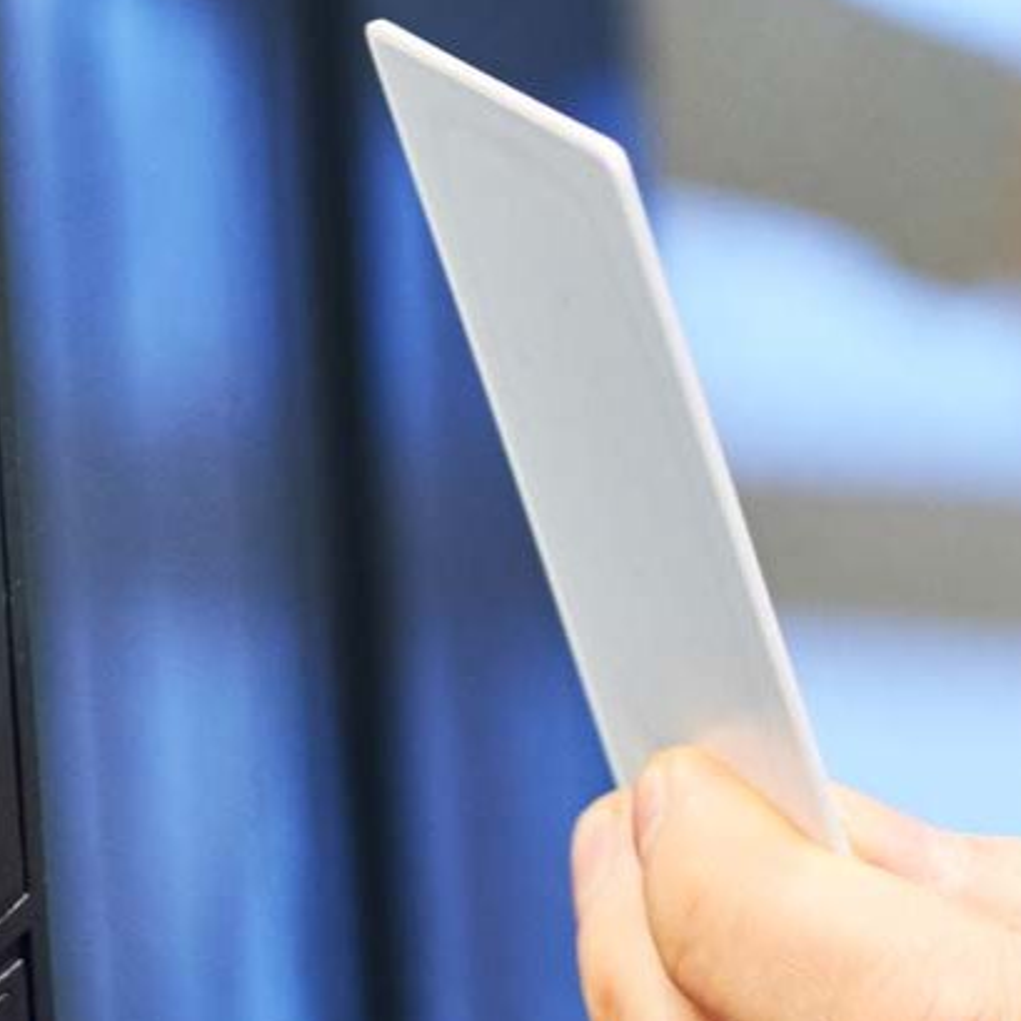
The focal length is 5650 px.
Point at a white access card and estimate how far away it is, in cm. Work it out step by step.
Pixel: (602, 425)
Edges: (400, 26), (830, 845)
Apparent size = sqrt((830 - 400)^2 + (845 - 26)^2) = 925 px
True size: about 7.5 cm
Distance from the camera = focal length * true size / apparent size = 5650 * 7.5 / 925 = 45.8 cm
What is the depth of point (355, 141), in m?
0.634
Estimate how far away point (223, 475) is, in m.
0.617
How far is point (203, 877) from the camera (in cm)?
61.9
